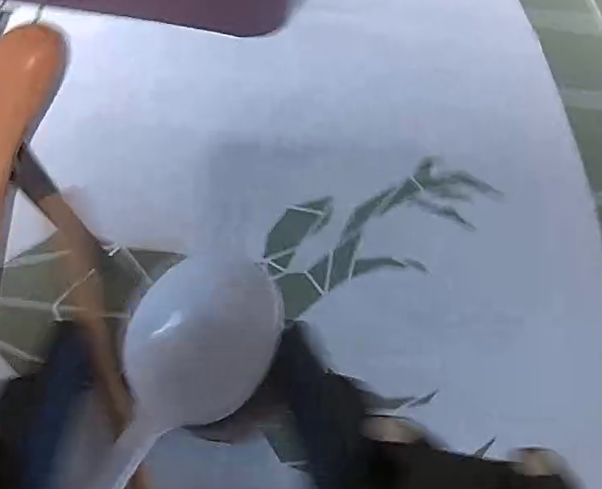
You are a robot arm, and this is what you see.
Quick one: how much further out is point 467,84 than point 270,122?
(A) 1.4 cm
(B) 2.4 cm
B
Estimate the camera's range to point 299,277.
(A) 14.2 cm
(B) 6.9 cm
A
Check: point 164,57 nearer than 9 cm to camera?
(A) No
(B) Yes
A
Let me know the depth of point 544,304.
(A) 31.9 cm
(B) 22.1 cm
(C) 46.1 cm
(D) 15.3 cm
D
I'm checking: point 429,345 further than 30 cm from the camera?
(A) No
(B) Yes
A
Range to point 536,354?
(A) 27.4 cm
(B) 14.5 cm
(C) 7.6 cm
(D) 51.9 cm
B
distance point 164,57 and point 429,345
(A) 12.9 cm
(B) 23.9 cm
A
